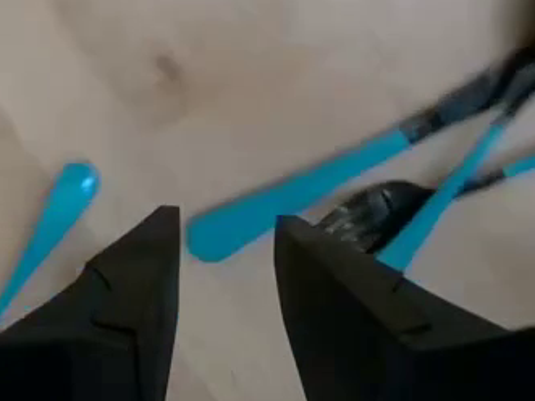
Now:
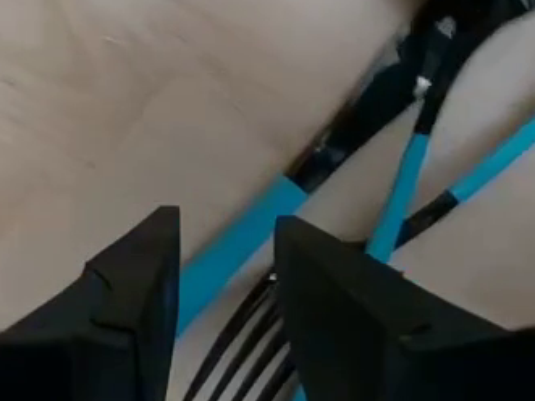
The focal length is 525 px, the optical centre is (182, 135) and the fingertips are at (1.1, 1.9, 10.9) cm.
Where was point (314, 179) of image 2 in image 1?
[414, 137]
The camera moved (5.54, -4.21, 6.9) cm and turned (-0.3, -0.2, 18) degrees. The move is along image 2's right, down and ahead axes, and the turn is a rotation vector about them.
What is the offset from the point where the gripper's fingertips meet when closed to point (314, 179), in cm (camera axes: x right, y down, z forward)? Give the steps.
Match in image 1: (414, 137)
Lens distortion: small
With the camera's turn undone = (414, 137) rotated by (0.3, 0.2, -18) degrees = (405, 62)
Shift in y = 62 - 179 = -117 px
Pixels from centre = 62 - 135 = -73 px
Depth = (focal length * move down - pixels from centre * move ahead) / shift = (525 * (-4.21) - (-73) * 6.9) / (-117) = (-2210.25 - (-503.7)) / (-117) = -1706.55 / (-117) = 14.6 cm
Right of the camera = (x - centre x) * depth / focal length = (314 - 182) * 14.6 / 525 = 3.7 cm
Down from the camera = (y - centre y) * depth / focal length = (179 - 135) * 14.6 / 525 = 1.2 cm
Offset = (right, down, depth) - fingertips = (3.7, 1.2, 14.6) - (1.1, 1.9, 10.9) = (2.6, -0.7, 3.7) cm
Between the fingers? no
